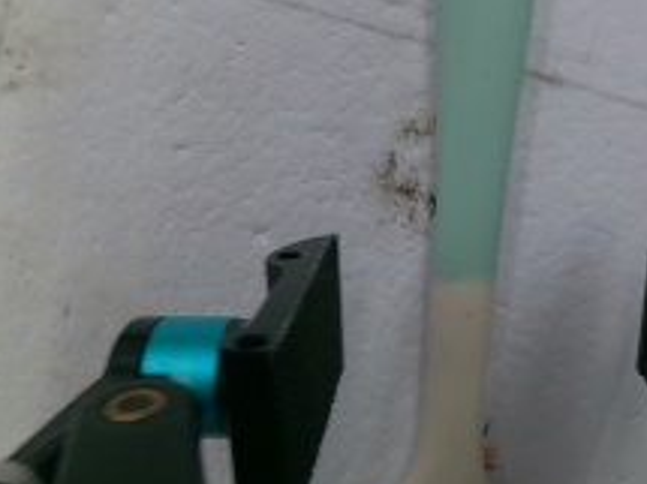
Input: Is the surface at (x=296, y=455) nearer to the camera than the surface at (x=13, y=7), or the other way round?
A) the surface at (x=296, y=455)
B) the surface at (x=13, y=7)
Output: A
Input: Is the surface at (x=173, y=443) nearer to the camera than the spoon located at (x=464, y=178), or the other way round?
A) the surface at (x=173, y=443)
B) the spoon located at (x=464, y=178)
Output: A
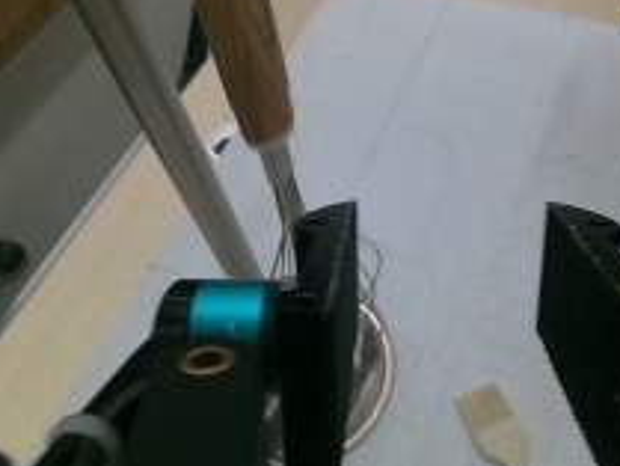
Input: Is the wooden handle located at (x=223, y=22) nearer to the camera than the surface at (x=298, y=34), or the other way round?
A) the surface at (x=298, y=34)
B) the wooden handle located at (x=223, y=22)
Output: B
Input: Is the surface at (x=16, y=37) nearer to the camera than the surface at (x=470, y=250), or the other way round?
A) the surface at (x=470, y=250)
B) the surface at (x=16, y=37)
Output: A
